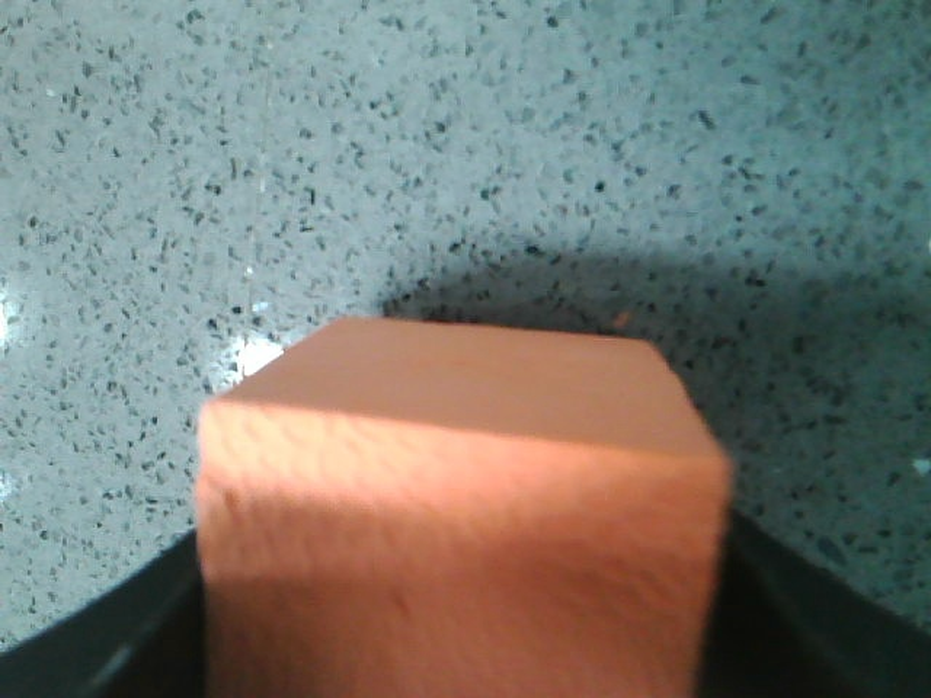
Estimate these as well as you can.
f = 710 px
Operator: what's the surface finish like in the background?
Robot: It's grey and covered in small dark speckles.
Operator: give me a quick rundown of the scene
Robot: An orange block fills the lower middle of the frame, close to the camera and a bit blurry. Behind it is a speckled grey surface with a few bright glare spots on the left and shadow on the right. Dark blurry shapes sit at the bottom on either side of the block, probably the gripper.
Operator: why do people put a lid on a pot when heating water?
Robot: It traps heat and steam, so the water boils sooner.
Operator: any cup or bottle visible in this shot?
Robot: No, neither one.
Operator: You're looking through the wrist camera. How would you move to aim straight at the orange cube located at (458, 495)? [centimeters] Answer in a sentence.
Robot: To center the orange cube located at (458, 495) on the tool axis, the gripper moves 0.3 centimeters left and 2.4 centimeters up.
